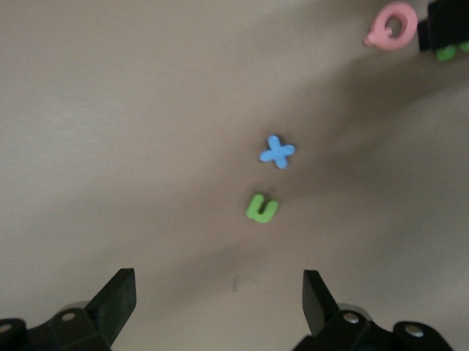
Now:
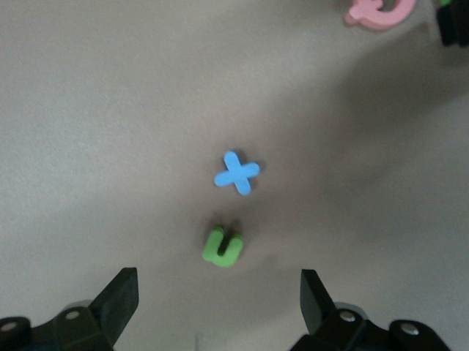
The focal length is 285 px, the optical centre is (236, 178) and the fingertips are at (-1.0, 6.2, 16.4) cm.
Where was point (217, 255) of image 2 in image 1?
[257, 214]
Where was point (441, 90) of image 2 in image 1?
[420, 90]
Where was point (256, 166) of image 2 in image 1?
[292, 147]
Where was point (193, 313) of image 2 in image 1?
[234, 258]
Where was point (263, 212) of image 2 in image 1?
[296, 181]
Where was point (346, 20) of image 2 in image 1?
[364, 42]
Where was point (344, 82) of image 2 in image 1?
[352, 81]
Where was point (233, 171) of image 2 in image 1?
[274, 150]
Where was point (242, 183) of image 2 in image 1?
[281, 160]
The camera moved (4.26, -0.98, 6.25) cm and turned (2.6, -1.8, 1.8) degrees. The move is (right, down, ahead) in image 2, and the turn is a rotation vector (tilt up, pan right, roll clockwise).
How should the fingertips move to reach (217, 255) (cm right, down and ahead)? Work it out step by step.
Same point in image 1: (257, 214)
Lens distortion: small
With the camera's turn undone = (257, 214) rotated by (-2.6, 1.8, -1.8) degrees = (268, 227)
Shift in x = 268 - 217 = 51 px
Pixels from centre = 268 - 236 = 32 px
Depth = (focal length · move right - pixels from centre · move ahead) / shift = (285 · 4.26 - 32 · 6.25) / 51 = (1214.1 - 200) / 51 = 1014.1 / 51 = 19.9 cm
Right of the camera = (x - centre x) · depth / focal length = (217 - 236) · 19.9 / 285 = -1.3 cm
Down from the camera = (y - centre y) · depth / focal length = (255 - 178) · 19.9 / 285 = 5.4 cm
From the fingertips = (right, down, depth) - fingertips = (-1.3, 5.4, 19.9) - (-1.0, 6.2, 16.4) = (-0.3, -0.8, 3.5) cm
Between the fingers? no
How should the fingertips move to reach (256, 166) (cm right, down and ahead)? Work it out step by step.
Same point in image 1: (292, 147)
Lens distortion: small
With the camera's turn undone = (292, 147) rotated by (-2.6, 1.8, -1.8) degrees = (300, 158)
Shift in x = 300 - 256 = 44 px
Pixels from centre = 300 - 236 = 64 px
Depth = (focal length · move right - pixels from centre · move ahead) / shift = (285 · 4.26 - 64 · 6.25) / 44 = (1214.1 - 400) / 44 = 814.1 / 44 = 18.5 cm
Right of the camera = (x - centre x) · depth / focal length = (256 - 236) · 18.5 / 285 = 1.3 cm
Down from the camera = (y - centre y) · depth / focal length = (166 - 178) · 18.5 / 285 = -0.8 cm
From the fingertips = (right, down, depth) - fingertips = (1.3, -0.8, 18.5) - (-1.0, 6.2, 16.4) = (2.3, -7.0, 2.1) cm
Between the fingers? no
